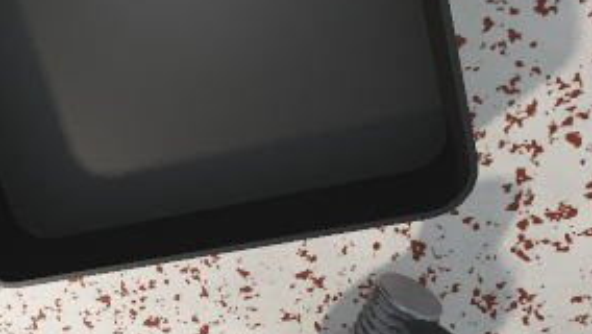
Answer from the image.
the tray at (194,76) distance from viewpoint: 9 in
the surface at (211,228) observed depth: 9 in
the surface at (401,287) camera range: 9 in
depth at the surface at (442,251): 10 in
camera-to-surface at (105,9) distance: 9 in
